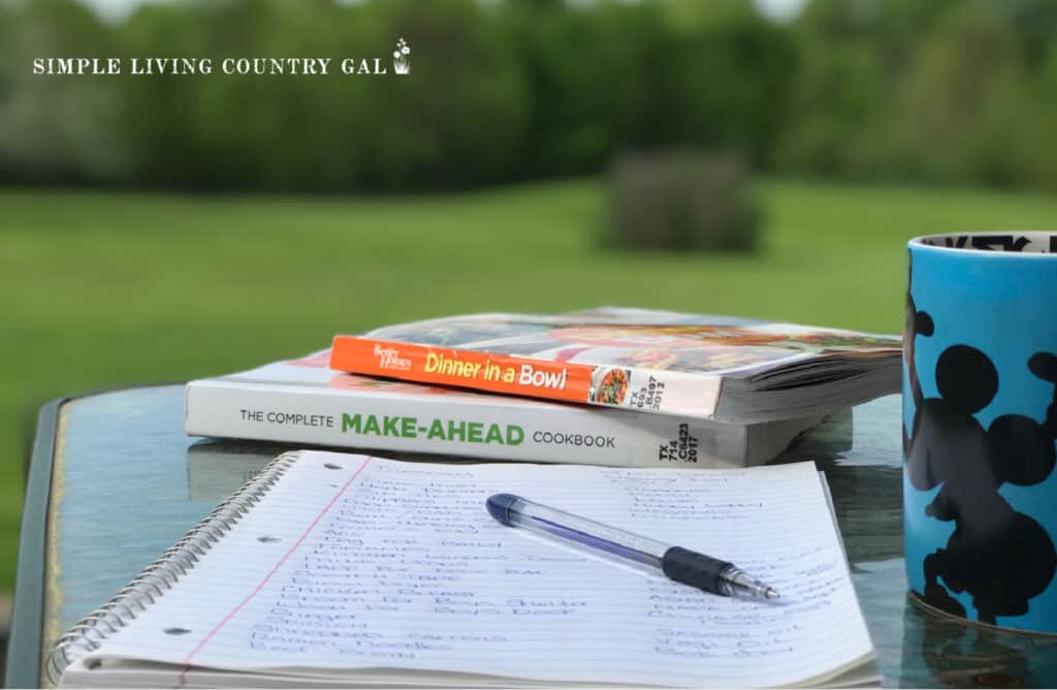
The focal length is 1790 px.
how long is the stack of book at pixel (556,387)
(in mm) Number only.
335

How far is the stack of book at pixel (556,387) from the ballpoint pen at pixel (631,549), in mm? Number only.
164

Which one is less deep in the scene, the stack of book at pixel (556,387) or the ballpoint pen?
ballpoint pen

